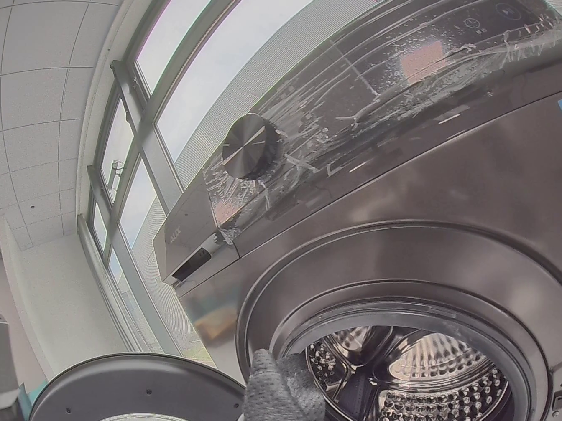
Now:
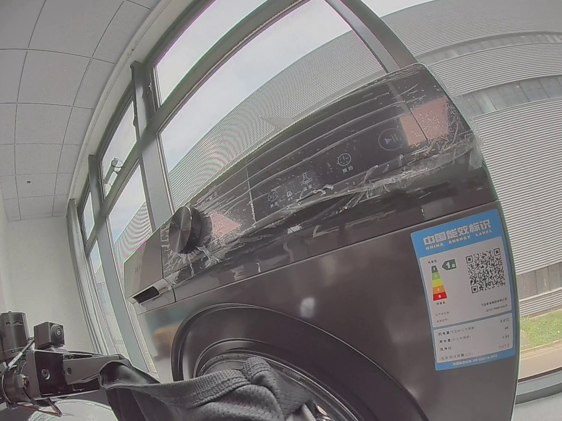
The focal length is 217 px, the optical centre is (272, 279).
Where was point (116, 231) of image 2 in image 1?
[130, 235]
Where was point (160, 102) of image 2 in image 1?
[149, 93]
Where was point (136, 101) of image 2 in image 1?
[124, 98]
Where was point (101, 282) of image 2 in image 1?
[126, 291]
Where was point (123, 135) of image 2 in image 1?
[118, 135]
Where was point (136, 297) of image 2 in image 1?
[176, 273]
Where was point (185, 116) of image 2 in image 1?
[180, 99]
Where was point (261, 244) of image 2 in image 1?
[391, 125]
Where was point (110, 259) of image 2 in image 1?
[130, 265]
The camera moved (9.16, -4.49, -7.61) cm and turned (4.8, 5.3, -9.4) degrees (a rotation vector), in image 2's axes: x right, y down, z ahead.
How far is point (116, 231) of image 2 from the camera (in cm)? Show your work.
Match in image 1: (130, 235)
Lens distortion: too large to triangulate
Depth by eye: about 210.0 cm
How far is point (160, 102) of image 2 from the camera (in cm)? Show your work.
Match in image 1: (149, 93)
Lens distortion: too large to triangulate
Depth by eye: about 131.1 cm
